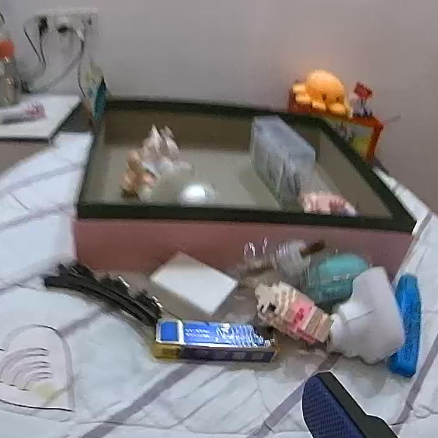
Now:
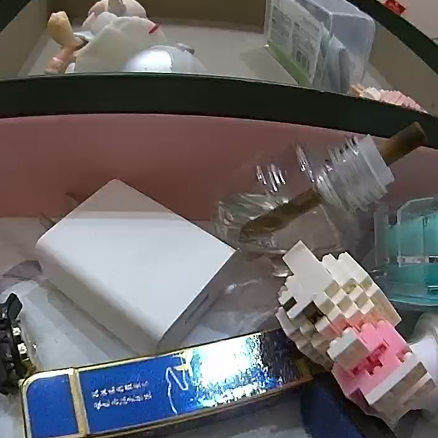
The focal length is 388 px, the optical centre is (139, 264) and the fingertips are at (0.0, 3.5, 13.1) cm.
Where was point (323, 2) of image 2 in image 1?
[285, 140]
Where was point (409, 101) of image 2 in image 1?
[334, 199]
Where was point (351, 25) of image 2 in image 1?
[301, 157]
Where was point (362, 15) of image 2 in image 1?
[309, 149]
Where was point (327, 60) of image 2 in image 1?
[287, 177]
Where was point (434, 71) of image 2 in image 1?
[358, 172]
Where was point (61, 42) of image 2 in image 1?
[133, 169]
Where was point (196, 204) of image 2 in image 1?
[219, 263]
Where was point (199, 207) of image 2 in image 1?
[221, 264]
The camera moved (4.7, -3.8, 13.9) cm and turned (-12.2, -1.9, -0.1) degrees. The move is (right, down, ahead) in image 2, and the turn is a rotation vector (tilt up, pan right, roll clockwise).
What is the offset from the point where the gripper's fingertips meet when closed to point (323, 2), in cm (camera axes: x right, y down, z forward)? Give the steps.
In image 1: (285, 140)
Lens distortion: too large to triangulate
Depth by eye ≈ 16.4 cm
Right of the camera ≈ 10.4 cm
Down from the camera ≈ -14.8 cm
Offset = (right, down, depth) − fingertips = (10.4, -14.8, 16.4) − (0.0, 3.5, 13.1) = (10.4, -18.3, 3.3) cm
If I closed now, would that point be between the fingertips? no
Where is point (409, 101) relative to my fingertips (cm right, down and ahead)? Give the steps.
In image 1: (334, 199)
Lens distortion: too large to triangulate
Depth by eye ≈ 16.0 cm
Right of the camera ≈ 14.8 cm
Down from the camera ≈ -8.9 cm
Offset = (right, down, depth) − fingertips = (14.8, -8.9, 16.0) − (0.0, 3.5, 13.1) = (14.8, -12.4, 2.9) cm
If I closed now, would that point be between the fingertips? no
